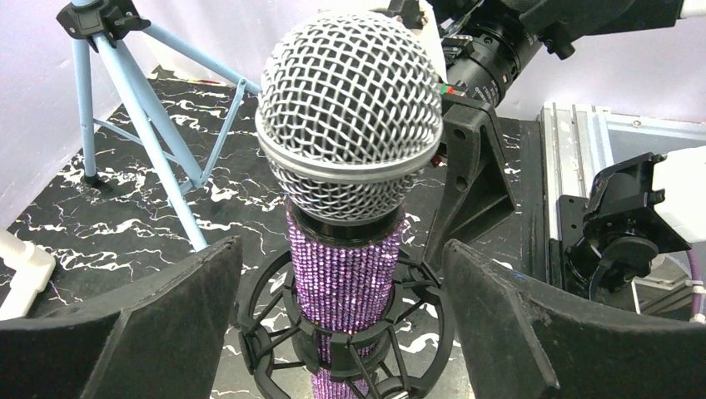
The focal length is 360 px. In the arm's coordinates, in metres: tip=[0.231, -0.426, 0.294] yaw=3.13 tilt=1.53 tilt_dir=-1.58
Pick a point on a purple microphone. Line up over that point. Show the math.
Purple microphone: pixel (350, 125)
Going straight down, the gripper lands at: (340, 245)
Offset right in the image ≈ 0.008 m
Offset up in the image ≈ -0.012 m, after correcting for the viewing angle (in raw pixels, the point is above the landing spot)
Image right, in the arm's axes = (cos(yaw), sin(yaw)) = (cos(3.13), sin(3.13)) = (-1.000, 0.012)
Image up, in the arm's axes = (-sin(yaw), cos(yaw)) = (-0.012, -1.000)
Move = offset right · image right + offset up · image up = 0.008 · (-1.000, 0.012) + (-0.012) · (-0.012, -1.000) = (-0.008, 0.012) m
New position = tip + move = (0.231, -0.426) + (-0.008, 0.012) = (0.223, -0.414) m
Length of the move = √((-0.008)² + 0.012²) = 0.014 m
Lined up before moving (within 0.02 m)? 0.014 < 0.02, so yes
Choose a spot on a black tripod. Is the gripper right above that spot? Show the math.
Black tripod: pixel (261, 342)
Going straight down, the gripper lands at: (340, 245)
Offset right in the image ≈ -0.036 m
Offset up in the image ≈ -0.030 m
Image right, in the arm's axes = (cos(yaw), sin(yaw)) = (cos(3.13), sin(3.13)) = (-1.000, 0.012)
Image up, in the arm's axes = (-sin(yaw), cos(yaw)) = (-0.012, -1.000)
Move = offset right · image right + offset up · image up = -0.036 · (-1.000, 0.012) + (-0.030) · (-0.012, -1.000) = (0.036, 0.030) m
New position = tip + move = (0.231, -0.426) + (0.036, 0.030) = (0.267, -0.396) m
Length of the move = √(0.036² + 0.030²) = 0.047 m
Lined up (within 0.02 m)? 0.047 ≥ 0.02, so no
